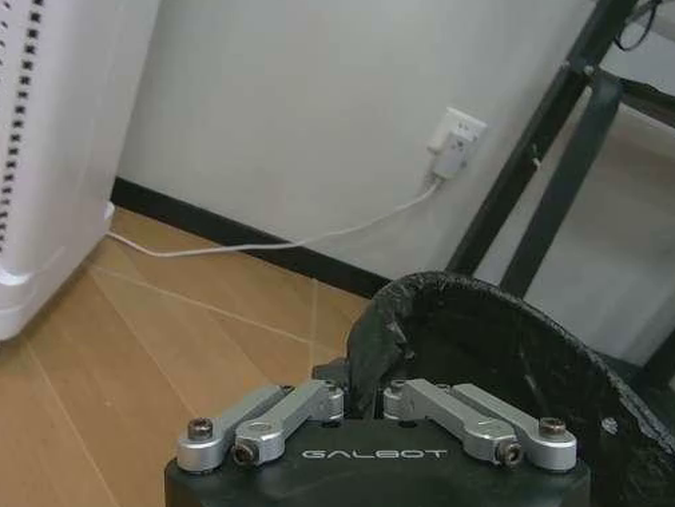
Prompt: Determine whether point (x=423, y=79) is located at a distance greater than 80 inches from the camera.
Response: no

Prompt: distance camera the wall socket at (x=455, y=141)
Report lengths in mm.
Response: 983 millimetres

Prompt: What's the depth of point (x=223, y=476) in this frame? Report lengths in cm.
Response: 13.7 centimetres

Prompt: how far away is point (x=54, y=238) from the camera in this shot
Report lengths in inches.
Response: 23.8 inches

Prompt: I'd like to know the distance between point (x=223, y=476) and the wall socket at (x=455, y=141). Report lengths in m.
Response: 0.921 metres

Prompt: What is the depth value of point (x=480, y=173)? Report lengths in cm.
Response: 103.5 centimetres

